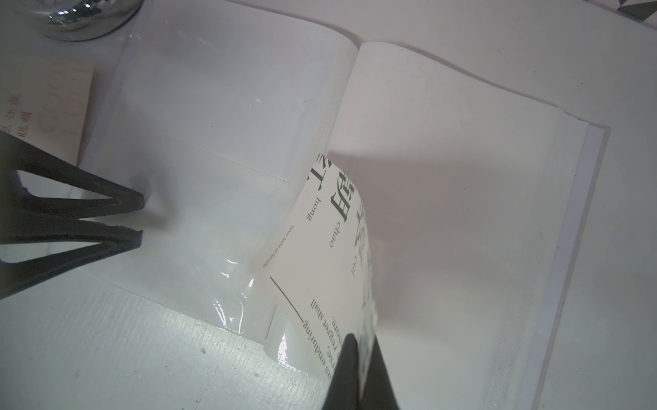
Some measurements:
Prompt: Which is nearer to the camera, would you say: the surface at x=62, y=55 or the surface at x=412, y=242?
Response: The surface at x=412, y=242

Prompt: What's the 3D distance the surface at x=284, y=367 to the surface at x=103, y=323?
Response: About 164 mm

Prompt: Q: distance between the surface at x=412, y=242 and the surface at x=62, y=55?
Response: About 372 mm

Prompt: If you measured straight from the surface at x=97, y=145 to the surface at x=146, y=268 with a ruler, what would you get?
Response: About 120 mm

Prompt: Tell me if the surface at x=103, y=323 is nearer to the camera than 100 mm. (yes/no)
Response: No

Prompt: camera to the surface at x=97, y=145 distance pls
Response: About 215 mm

